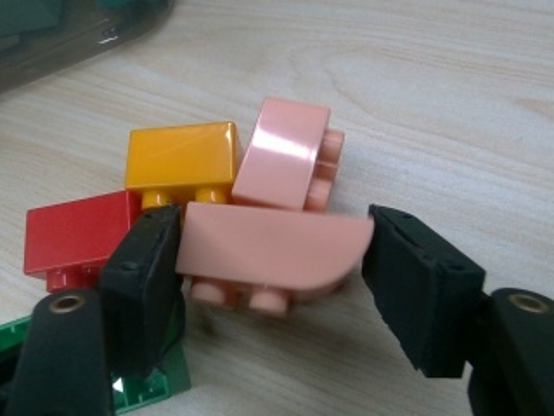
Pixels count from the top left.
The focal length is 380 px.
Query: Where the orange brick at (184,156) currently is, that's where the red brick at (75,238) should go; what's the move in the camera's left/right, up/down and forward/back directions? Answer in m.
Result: 0.029 m to the right; 0.023 m up; 0.003 m forward
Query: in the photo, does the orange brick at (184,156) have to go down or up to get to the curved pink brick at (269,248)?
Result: down
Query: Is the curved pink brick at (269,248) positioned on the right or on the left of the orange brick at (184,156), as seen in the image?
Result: right
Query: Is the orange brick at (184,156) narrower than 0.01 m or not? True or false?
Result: false
